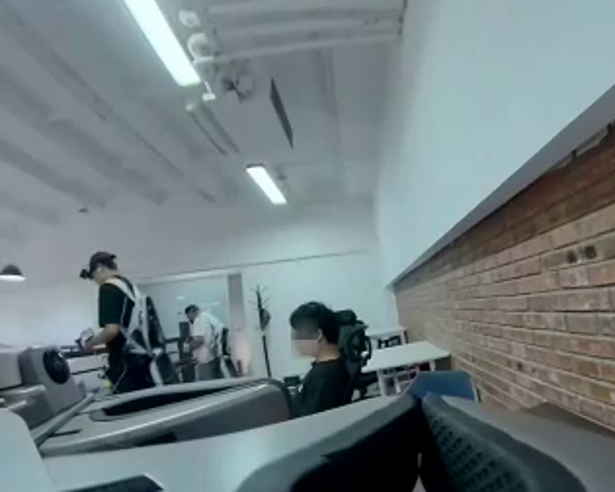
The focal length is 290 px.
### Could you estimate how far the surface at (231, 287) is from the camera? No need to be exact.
5.31 metres

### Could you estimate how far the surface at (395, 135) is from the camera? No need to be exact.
2.27 metres

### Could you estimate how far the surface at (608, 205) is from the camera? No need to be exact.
0.41 metres

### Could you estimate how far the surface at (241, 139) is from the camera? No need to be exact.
3.05 metres

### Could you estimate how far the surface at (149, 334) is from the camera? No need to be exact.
2.30 metres

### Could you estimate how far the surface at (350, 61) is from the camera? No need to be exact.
2.40 metres

